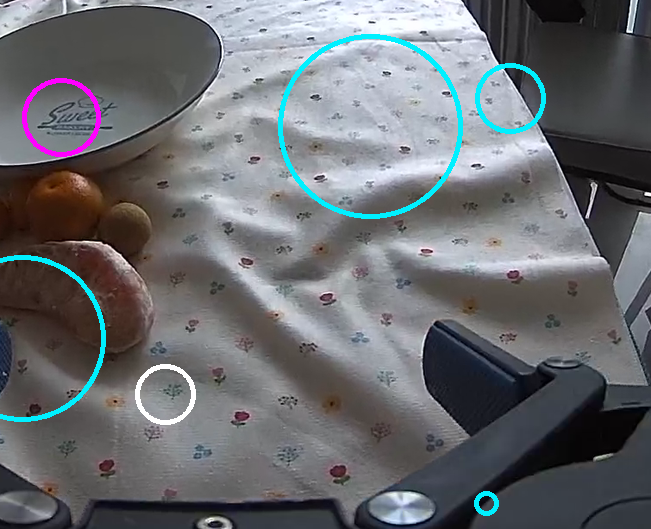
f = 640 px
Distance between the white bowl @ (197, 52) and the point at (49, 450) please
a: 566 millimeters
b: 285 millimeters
b: 285 millimeters
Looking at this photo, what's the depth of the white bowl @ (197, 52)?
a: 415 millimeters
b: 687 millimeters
a: 415 millimeters
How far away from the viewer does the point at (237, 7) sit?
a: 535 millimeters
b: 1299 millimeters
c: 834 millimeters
a: 535 millimeters
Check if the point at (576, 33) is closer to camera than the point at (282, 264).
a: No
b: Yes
a: No
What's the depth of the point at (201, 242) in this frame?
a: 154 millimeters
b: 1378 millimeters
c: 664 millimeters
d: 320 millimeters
d: 320 millimeters
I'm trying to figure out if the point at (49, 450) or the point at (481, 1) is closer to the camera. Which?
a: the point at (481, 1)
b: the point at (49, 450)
b: the point at (49, 450)
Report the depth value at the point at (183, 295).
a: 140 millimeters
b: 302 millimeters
b: 302 millimeters
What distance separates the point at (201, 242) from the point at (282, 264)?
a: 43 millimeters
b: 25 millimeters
a: 43 millimeters
